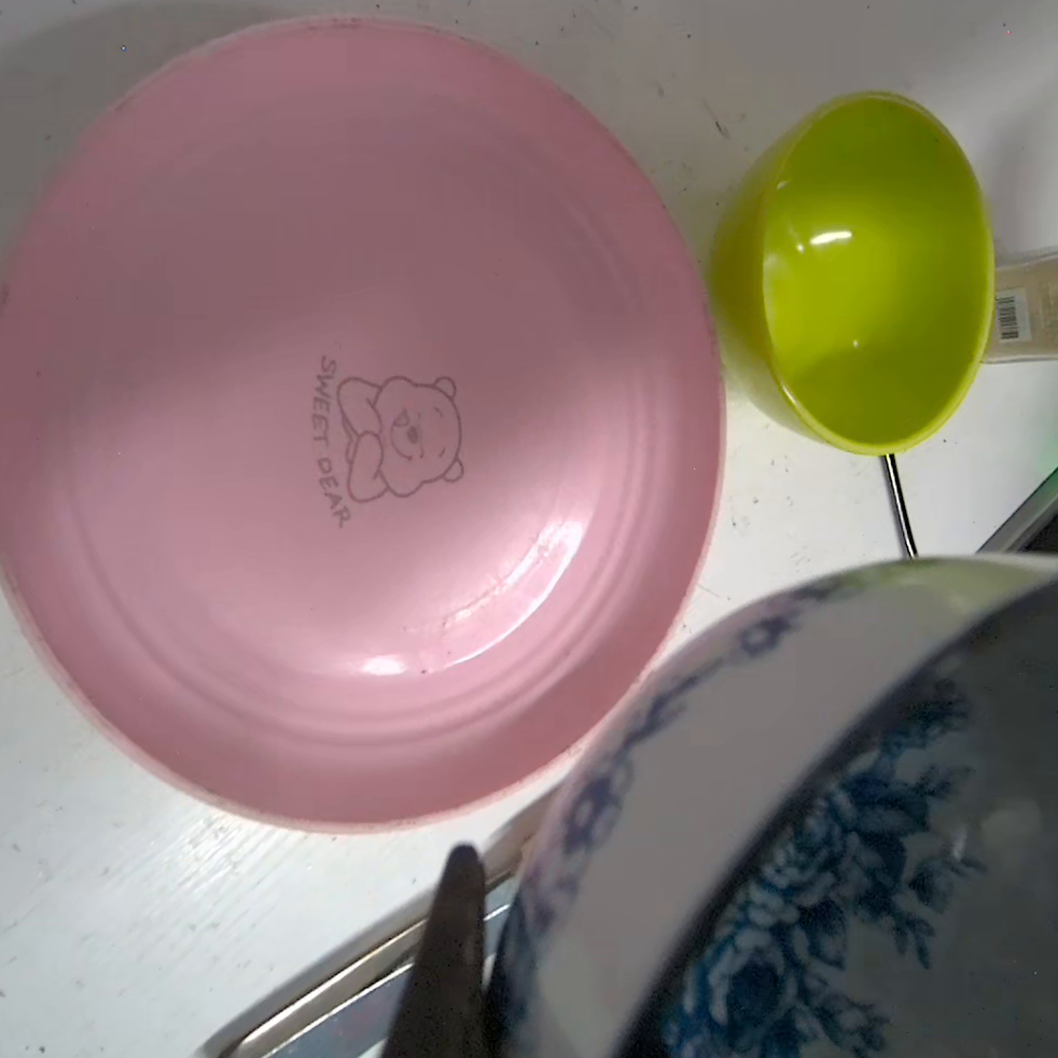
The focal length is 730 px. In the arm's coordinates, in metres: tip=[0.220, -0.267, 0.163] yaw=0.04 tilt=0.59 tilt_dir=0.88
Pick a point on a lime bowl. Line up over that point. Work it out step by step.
Lime bowl: pixel (869, 270)
Going straight down, the gripper lands at: (328, 634)
Offset right in the picture ≈ 0.210 m
Offset up in the picture ≈ 0.113 m
Picture right, in the arm's axes = (cos(yaw), sin(yaw)) = (cos(0.04), sin(0.04)) = (0.999, 0.040)
Picture up, in the arm's axes = (-sin(yaw), cos(yaw)) = (-0.040, 0.999)
Move = offset right × picture right + offset up × picture up = 0.210 × (0.999, 0.040) + 0.113 × (-0.040, 0.999) = (0.205, 0.121) m
Goal = tip + move = (0.220, -0.267) + (0.205, 0.121) = (0.425, -0.146) m
Length of the move = √(0.205² + 0.121²) = 0.238 m
Lined up before the move (within 0.02 m)? 0.238 ≥ 0.02, so no
